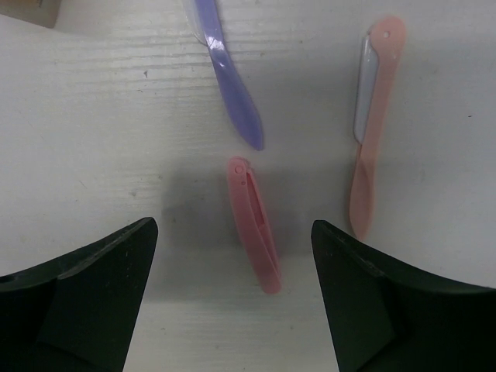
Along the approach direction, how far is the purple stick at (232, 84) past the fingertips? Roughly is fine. I'd say 0.04m.
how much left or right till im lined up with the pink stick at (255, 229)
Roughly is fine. Should be 0.01m to the right.
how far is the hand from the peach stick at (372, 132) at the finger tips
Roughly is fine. Looks like 0.08m.
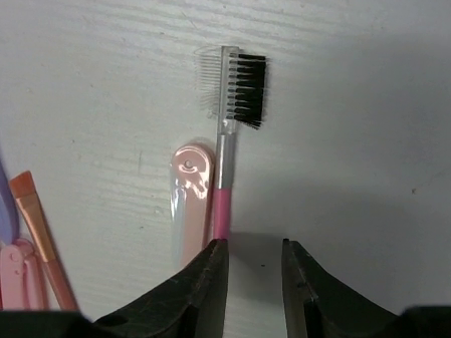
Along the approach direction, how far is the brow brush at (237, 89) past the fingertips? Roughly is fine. I'd say 0.03m.
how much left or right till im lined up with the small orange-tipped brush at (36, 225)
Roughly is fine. Should be 0.09m to the left.
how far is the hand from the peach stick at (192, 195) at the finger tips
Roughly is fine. Looks like 0.03m.
